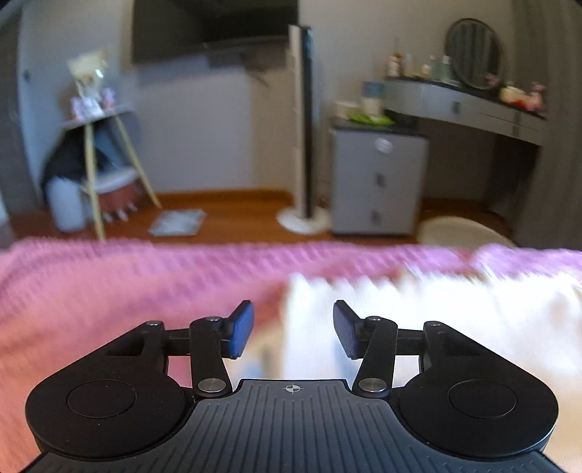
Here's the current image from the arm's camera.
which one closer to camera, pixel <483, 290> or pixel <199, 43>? pixel <483, 290>
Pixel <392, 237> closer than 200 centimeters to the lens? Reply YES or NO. YES.
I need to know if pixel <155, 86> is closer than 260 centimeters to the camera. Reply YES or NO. YES.
